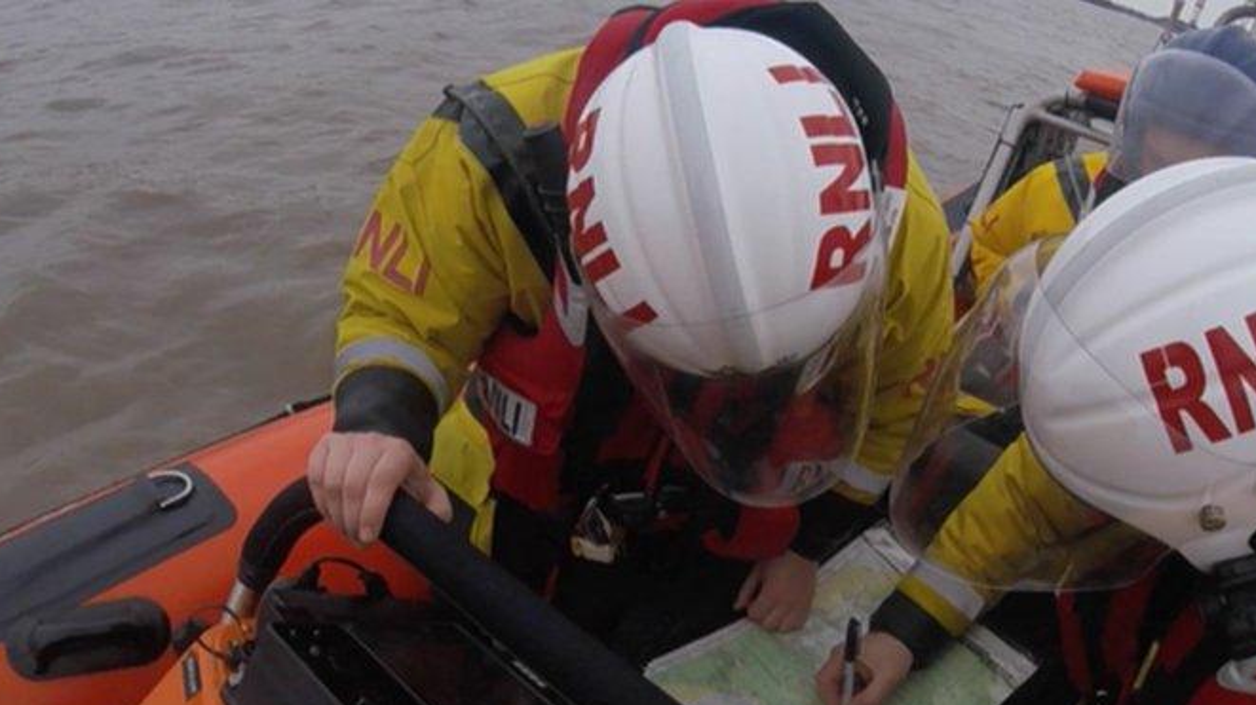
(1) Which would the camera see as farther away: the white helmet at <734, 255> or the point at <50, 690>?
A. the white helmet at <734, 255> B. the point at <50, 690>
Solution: B
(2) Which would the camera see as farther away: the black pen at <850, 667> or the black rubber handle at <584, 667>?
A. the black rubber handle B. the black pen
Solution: B
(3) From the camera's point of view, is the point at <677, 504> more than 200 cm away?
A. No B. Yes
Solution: A
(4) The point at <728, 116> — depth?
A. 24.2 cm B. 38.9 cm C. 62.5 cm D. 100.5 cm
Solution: D
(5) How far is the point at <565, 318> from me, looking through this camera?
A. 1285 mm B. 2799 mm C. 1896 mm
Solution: A
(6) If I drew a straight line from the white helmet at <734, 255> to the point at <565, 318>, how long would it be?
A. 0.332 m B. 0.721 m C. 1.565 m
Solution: A
